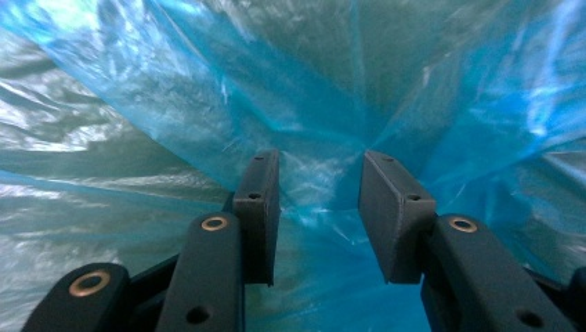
### I'd like the distance from the camera to point 384,190. No need to be exact. Tell me briefly.
Looks like 86 millimetres.

### Compute the depth of point 288,133 in camera coordinates. No need to be exact. Tell me briefly.
Somewhere near 179 millimetres.

### What distance separates point 404,183 from the camera? No need to be exact. Tell me briefly.
About 83 millimetres from the camera.

### Checking: how far is point 384,190 from point 377,191? No need to be exact. Answer in a sentence.
That's roughly 7 millimetres.

### i need the depth for point 384,159
No need to be exact. Answer in a sentence.
The camera is 101 millimetres from point 384,159.

### distance camera point 377,191
No need to be exact. Tell me briefly.
Depth: 93 millimetres.

### Please report the distance between the lens and point 96,277. No need to be exact. Tell me briefly.
Maybe 56 millimetres.

